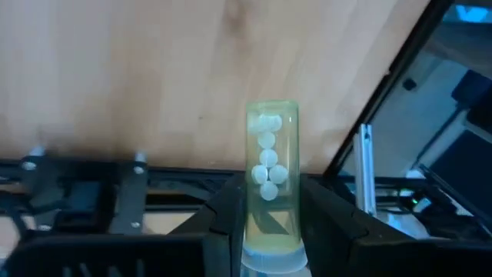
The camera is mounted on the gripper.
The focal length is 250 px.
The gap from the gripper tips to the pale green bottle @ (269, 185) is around 0.9 centimeters.
